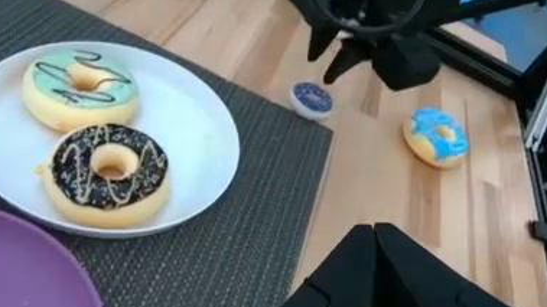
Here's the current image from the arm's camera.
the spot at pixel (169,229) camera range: 0.362 metres
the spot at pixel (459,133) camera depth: 0.549 metres
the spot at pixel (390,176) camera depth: 0.494 metres
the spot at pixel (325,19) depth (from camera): 0.364 metres
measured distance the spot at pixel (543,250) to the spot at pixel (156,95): 0.455 metres
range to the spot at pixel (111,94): 0.385 metres
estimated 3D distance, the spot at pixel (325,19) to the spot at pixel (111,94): 0.177 metres
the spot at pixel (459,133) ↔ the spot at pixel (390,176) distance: 0.125 metres
